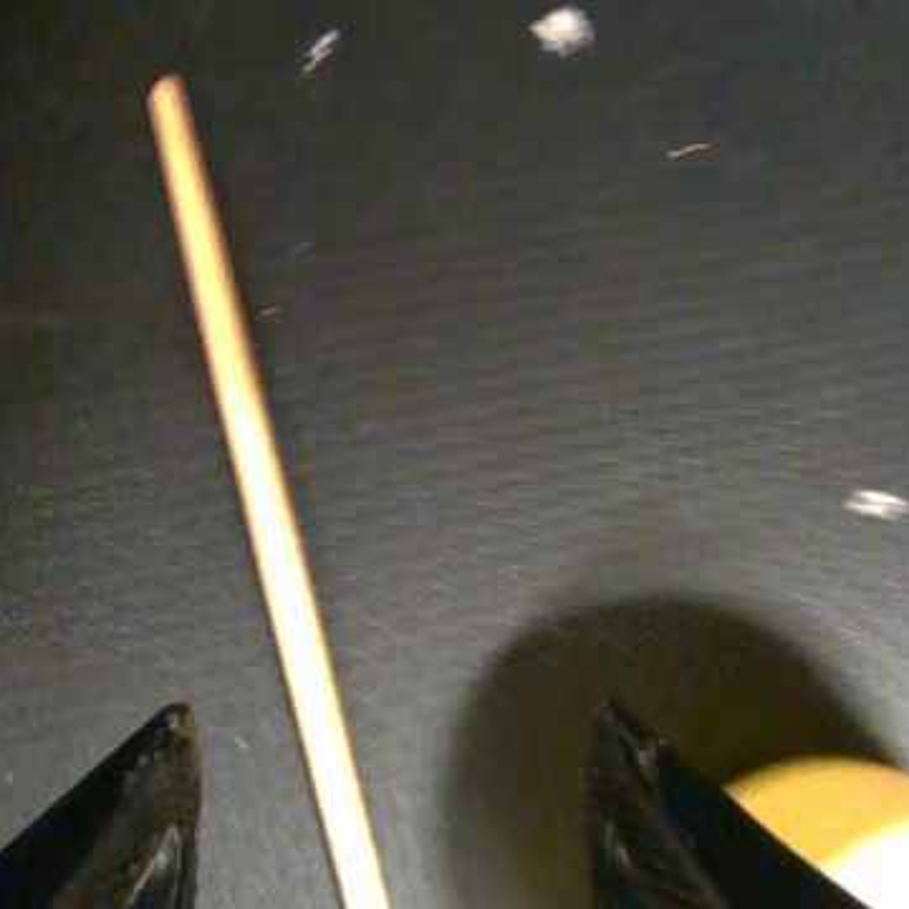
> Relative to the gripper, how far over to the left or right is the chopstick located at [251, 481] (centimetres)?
2.6 left
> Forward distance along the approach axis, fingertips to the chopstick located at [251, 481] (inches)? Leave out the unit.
2.5
